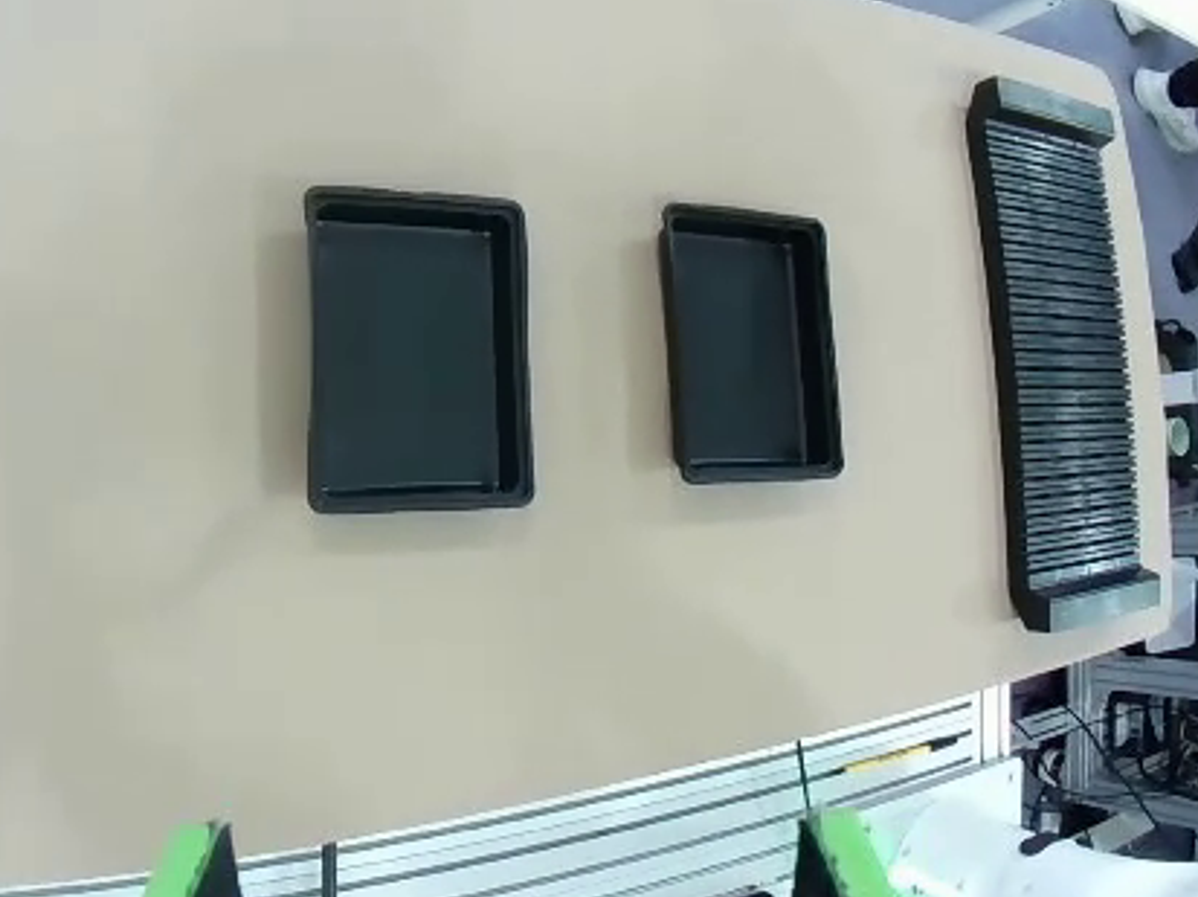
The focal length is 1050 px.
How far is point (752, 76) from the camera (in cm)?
73.3
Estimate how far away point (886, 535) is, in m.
0.781
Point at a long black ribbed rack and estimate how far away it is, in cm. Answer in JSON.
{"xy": [1034, 143], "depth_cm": 82.9}
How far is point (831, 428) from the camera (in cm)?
72.7
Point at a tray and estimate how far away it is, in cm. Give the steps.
Position in the image: (416, 274)
Endpoints: (316, 351), (527, 349)
Size in the image = √((527 − 316)² + (351 − 349)²) = 211 px
Real size ≈ 12.9 cm
Depth = focal length × real size ÷ size in the image = 1050 × 12.9 ÷ 211 = 64.2 cm
